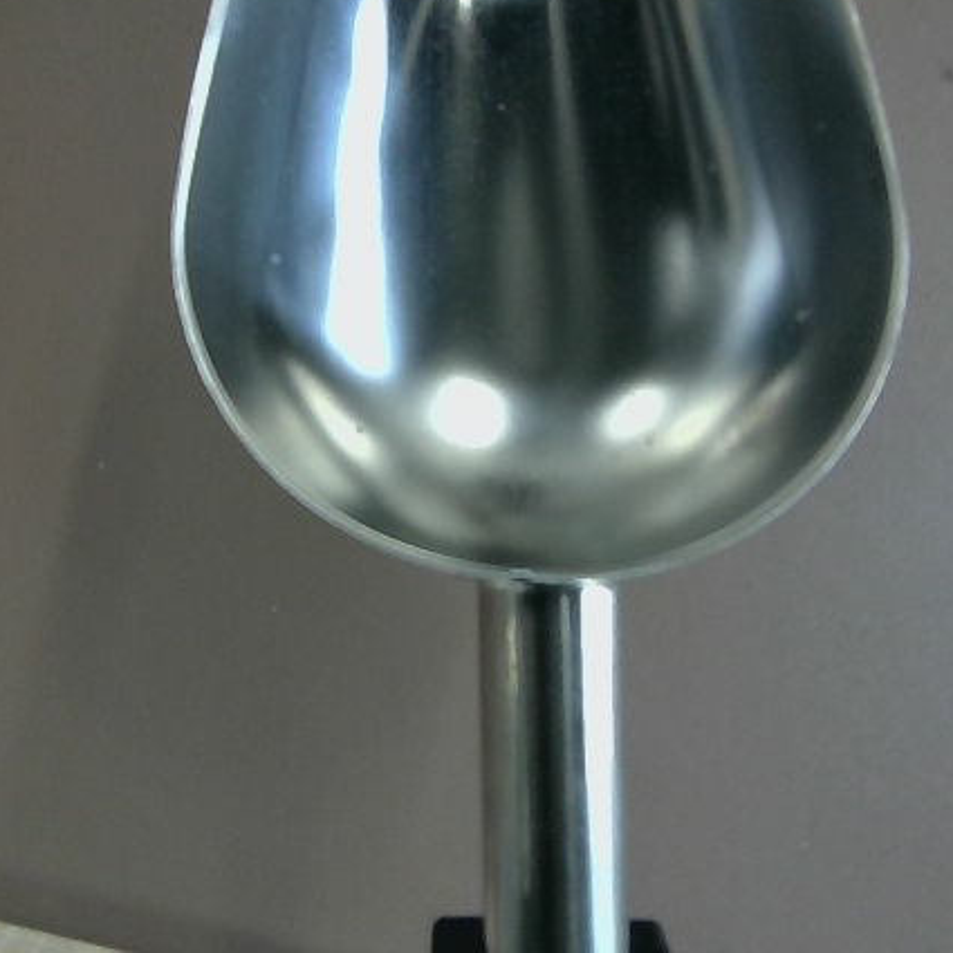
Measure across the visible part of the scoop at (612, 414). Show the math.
Physical size ≈ 8.4 cm
Edges: (225, 414), (864, 414)
Size in pixels = 864 − 225 = 639 px
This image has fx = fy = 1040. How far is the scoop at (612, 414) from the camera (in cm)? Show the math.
Distance from the camera = focal length × physical size ÷ size in pixels = 1040 × 8.4 ÷ 639 = 13.7 cm
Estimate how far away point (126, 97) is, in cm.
25.2
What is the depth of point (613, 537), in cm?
13.0
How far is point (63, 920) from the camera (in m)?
0.246
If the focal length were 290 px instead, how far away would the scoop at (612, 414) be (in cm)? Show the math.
Distance from the camera = focal length × physical size ÷ size in pixels = 290 × 8.4 ÷ 639 = 3.8 cm
